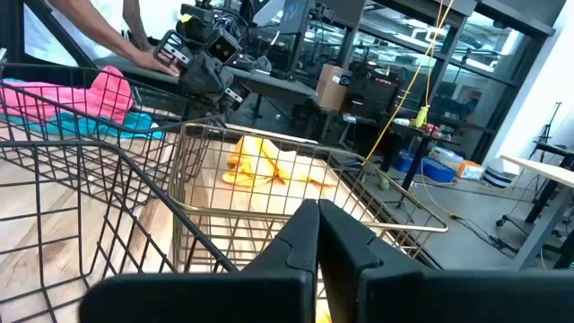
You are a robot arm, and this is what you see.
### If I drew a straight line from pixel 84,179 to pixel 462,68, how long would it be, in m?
Roughly 4.0 m in a straight line.

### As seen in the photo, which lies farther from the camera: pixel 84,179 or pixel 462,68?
I'd go with pixel 462,68.

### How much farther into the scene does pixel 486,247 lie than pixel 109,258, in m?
Just about 2.2 m.

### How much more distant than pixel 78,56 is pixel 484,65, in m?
It's 2.9 m deeper.

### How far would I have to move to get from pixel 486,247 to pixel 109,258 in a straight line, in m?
Looks like 2.9 m.

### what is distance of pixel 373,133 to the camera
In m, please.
I'd say 3.1 m.

